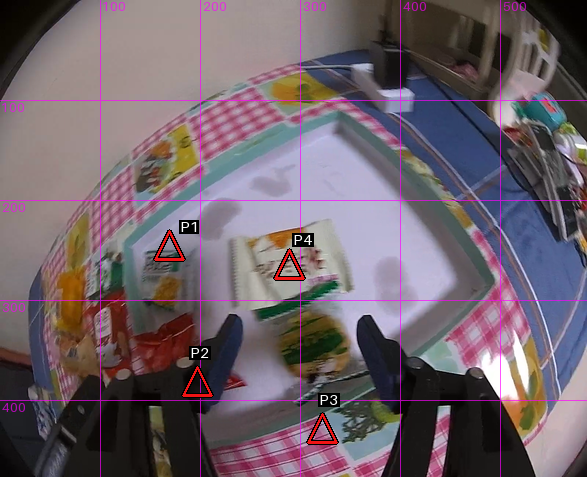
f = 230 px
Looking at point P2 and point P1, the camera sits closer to point P2.
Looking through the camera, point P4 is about 6 in away.
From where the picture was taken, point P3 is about 6 in away.
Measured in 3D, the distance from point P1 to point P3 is 9 in.
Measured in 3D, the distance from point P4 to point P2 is 4 in.
